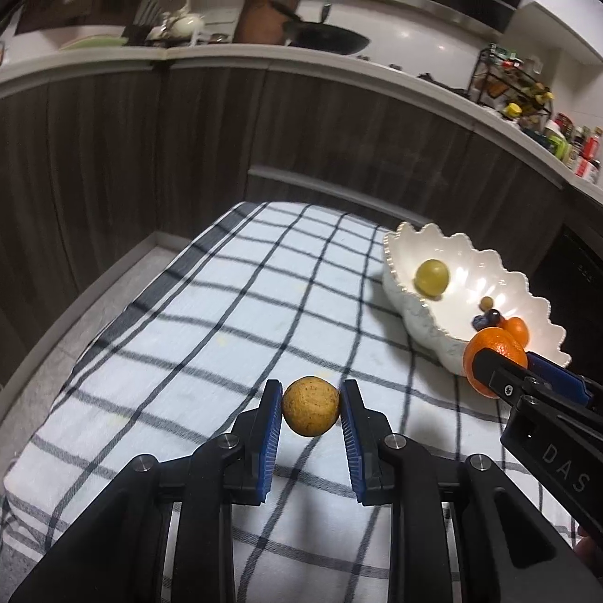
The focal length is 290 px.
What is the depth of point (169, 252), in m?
1.040
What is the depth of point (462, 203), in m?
0.709
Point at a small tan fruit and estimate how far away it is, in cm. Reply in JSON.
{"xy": [311, 406], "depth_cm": 10.7}
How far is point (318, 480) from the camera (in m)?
0.171
